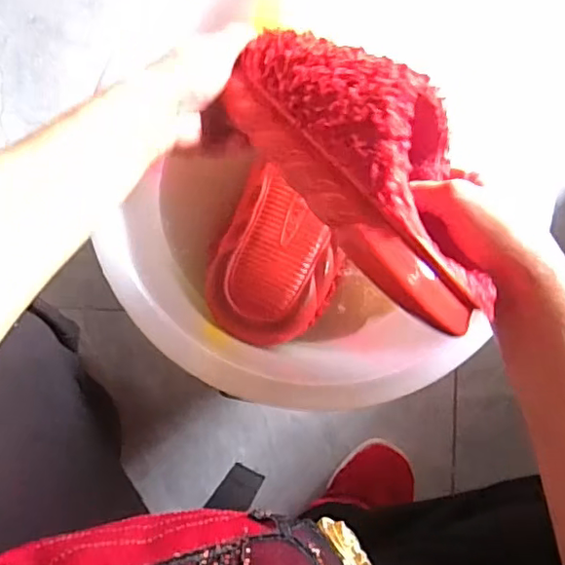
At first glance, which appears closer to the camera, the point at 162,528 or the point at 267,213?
the point at 162,528

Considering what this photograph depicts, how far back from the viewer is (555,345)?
1.041 feet

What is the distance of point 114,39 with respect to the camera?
0.648 metres

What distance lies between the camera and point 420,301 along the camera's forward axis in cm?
28.8

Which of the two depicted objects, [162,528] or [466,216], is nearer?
[162,528]

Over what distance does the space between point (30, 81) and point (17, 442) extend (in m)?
0.462

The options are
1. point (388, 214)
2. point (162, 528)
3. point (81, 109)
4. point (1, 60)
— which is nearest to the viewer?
point (162, 528)

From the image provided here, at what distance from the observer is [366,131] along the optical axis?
311 mm

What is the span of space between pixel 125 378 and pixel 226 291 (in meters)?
0.237

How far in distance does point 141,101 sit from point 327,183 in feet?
0.397

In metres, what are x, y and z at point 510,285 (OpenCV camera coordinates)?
(0.132, 0.002, 0.334)

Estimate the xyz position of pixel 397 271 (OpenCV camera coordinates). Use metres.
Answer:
(0.058, -0.006, 0.289)

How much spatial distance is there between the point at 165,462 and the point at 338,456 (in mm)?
200

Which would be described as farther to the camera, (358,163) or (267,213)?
(267,213)

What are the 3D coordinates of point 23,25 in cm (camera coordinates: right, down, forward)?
(-28.8, -28.6, 64.4)

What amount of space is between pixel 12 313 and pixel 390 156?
21.2 centimetres

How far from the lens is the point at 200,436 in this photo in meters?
0.662

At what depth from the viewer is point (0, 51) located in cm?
64.4

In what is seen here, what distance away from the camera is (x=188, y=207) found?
50.7 cm

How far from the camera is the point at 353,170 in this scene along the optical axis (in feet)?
1.011

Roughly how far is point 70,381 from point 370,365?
20.5 cm

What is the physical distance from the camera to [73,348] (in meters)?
0.380

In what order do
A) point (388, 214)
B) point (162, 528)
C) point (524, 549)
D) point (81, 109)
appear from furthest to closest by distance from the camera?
point (524, 549) → point (81, 109) → point (388, 214) → point (162, 528)
